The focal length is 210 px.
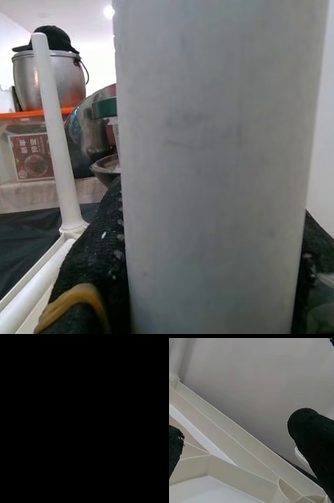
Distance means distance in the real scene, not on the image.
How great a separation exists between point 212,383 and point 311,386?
0.237 m

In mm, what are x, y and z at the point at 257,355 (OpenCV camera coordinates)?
(13, -147, 481)

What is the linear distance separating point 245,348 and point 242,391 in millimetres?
100

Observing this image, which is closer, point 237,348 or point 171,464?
point 171,464

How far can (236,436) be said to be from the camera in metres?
0.413

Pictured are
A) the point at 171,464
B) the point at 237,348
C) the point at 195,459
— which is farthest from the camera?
the point at 237,348

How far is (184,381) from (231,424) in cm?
21.5

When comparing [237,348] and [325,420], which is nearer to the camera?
[325,420]

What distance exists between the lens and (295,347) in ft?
1.468

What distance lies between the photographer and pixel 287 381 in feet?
1.522

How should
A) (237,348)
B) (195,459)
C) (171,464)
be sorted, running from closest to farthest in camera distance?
(171,464), (195,459), (237,348)

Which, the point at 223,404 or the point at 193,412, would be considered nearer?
the point at 193,412

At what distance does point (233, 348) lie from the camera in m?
0.497

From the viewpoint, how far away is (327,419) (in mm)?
90

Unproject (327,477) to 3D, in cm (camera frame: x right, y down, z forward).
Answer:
(2.7, 2.0, 7.9)

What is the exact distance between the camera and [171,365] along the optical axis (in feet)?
1.783

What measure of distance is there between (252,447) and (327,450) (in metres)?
0.315

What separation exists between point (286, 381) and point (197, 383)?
229 millimetres

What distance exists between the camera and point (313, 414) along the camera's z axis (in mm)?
95

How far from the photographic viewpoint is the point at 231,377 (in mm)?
510

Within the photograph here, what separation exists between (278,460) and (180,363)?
0.364 m

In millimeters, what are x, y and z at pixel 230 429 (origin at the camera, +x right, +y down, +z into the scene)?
(-43, 19, 424)

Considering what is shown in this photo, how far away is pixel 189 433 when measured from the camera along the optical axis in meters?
0.374
